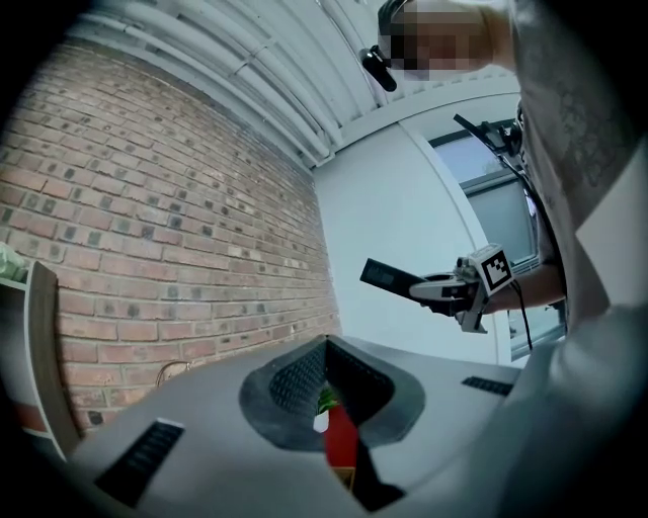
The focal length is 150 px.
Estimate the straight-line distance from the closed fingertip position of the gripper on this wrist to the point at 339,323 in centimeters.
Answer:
113.1

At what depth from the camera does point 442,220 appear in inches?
34.66

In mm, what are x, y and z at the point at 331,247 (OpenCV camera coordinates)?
(75, -114, 1327)

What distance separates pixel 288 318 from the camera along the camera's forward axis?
2.403 ft

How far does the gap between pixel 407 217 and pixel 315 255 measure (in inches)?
29.23

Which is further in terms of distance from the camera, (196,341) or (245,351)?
(245,351)

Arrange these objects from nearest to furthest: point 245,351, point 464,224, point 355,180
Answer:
point 245,351 < point 464,224 < point 355,180

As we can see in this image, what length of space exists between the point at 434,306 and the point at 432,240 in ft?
2.84

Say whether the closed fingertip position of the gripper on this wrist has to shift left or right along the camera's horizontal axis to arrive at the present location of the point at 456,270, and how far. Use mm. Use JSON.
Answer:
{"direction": "right", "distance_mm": 259}

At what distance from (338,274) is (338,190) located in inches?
31.52

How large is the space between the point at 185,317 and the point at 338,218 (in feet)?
4.12

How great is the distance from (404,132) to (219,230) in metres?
1.72

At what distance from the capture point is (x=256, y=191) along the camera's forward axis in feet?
2.62

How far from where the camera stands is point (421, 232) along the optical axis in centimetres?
95.2

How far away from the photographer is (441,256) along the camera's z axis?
0.86 m

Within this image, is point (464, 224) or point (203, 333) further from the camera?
point (464, 224)

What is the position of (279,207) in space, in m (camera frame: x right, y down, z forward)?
(-0.276, -0.339, 0.939)

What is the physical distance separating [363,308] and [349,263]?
0.36 metres

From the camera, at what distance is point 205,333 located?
401 mm

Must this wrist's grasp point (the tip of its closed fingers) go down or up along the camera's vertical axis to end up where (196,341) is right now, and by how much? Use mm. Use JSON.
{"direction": "down", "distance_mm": 203}

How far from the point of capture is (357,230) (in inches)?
48.03

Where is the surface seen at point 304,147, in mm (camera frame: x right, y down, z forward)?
(-165, -1004, 1171)

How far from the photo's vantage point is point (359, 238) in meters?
1.20

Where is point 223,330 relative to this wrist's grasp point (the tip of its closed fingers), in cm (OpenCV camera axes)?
(-35.8, 19.3, 34.6)

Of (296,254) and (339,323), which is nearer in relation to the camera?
(296,254)

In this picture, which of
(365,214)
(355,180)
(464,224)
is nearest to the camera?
(464,224)

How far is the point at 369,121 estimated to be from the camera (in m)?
1.19
